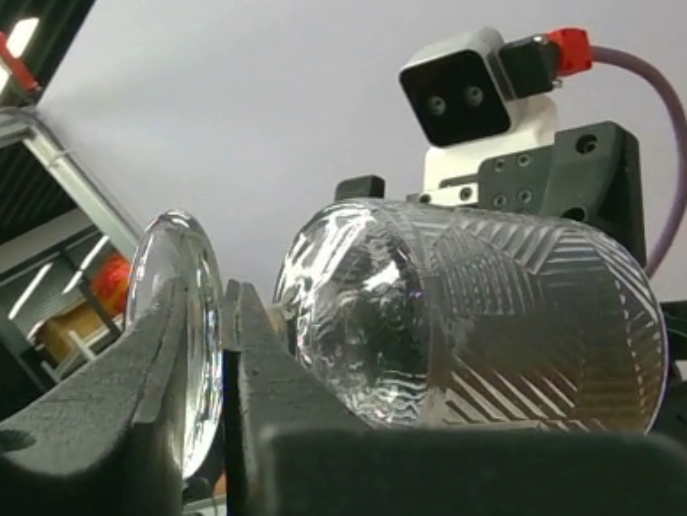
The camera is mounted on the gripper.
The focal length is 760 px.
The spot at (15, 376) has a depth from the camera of 4585 millimetres.
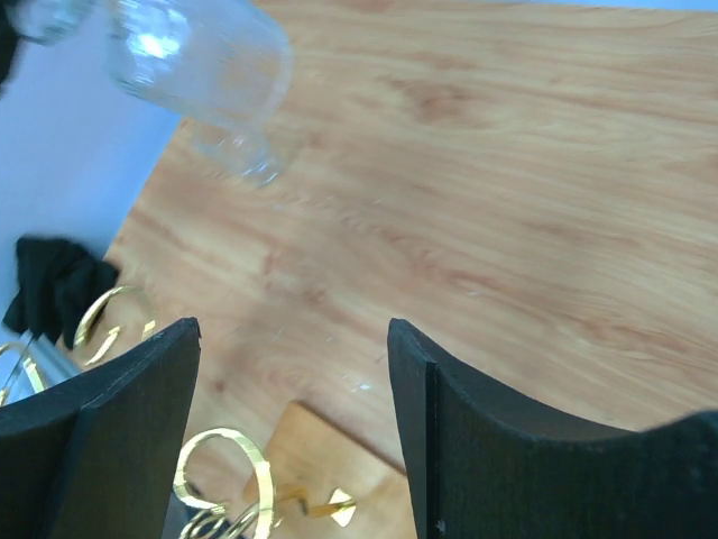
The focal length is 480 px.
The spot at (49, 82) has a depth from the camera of 660 millimetres.
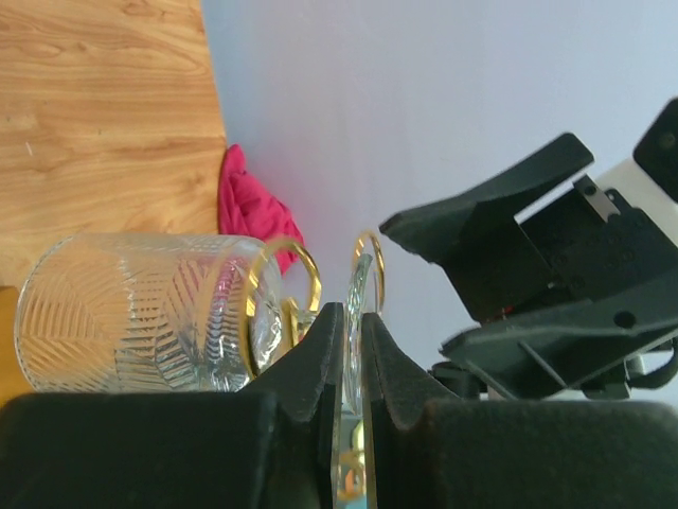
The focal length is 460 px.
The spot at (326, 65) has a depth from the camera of 751 millimetres.
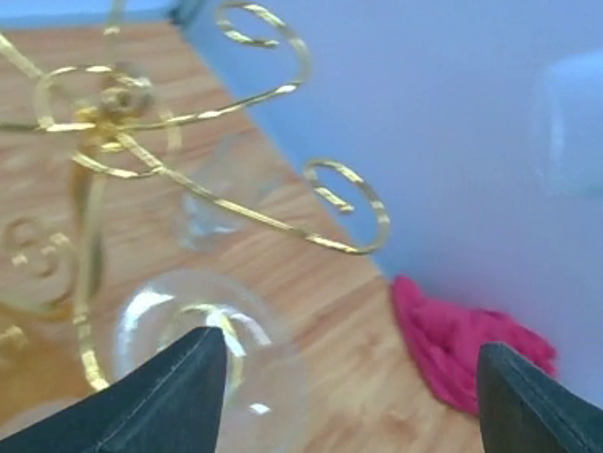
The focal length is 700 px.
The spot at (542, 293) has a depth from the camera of 848 millimetres.
